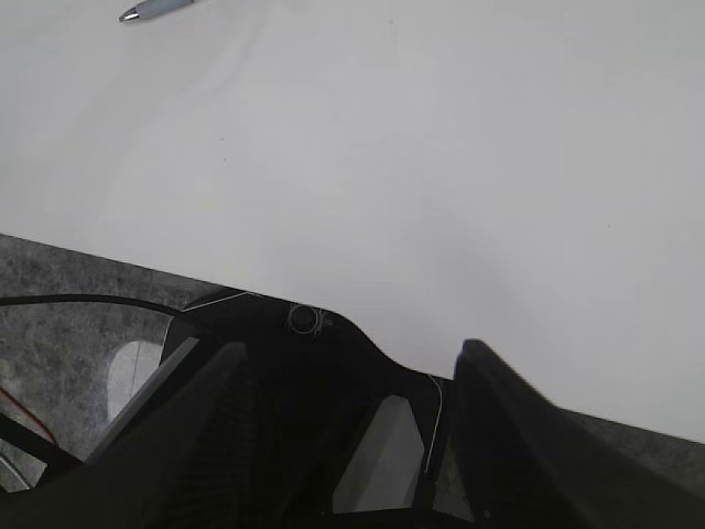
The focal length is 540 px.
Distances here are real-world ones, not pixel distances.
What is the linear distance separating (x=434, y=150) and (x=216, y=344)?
2.127 ft

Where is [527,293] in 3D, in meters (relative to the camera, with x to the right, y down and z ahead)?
(0.107, 0.031, 0.335)

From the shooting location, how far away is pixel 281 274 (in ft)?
1.20

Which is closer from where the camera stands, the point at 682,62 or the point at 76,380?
the point at 682,62

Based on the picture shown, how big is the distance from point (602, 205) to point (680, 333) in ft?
0.28

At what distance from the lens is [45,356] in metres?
1.25

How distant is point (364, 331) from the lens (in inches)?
13.94

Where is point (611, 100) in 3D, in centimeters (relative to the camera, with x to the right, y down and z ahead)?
(15.5, -8.6, 32.8)

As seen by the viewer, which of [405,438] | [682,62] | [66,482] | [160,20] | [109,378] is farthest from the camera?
[109,378]

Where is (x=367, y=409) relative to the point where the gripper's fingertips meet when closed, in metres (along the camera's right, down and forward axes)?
(0.022, 0.241, 0.751)

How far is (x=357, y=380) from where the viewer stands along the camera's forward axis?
0.92 m

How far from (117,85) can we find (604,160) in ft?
1.09

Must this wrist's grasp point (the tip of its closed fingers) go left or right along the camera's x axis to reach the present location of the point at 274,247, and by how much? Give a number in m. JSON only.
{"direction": "left", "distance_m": 0.053}

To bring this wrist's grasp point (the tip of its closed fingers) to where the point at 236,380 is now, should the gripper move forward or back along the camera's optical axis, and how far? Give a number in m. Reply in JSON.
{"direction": "back", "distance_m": 0.020}

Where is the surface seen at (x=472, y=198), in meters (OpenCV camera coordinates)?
(0.075, -0.028, 0.343)

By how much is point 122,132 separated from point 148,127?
20 mm

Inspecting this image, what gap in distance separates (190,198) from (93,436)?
1.08 metres

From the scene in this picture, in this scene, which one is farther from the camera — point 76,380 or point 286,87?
point 76,380

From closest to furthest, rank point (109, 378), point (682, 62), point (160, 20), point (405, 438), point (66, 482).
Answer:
point (66, 482)
point (682, 62)
point (160, 20)
point (405, 438)
point (109, 378)

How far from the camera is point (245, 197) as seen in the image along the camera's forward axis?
0.37 metres

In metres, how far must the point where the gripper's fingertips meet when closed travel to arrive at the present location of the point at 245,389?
0.03

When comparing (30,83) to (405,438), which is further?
(405,438)

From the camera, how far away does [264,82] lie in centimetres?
37.0

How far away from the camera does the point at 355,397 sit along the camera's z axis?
87.1 cm

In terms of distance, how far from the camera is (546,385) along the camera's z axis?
33.2 cm

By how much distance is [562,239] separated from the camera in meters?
0.33

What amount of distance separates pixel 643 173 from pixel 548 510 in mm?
304
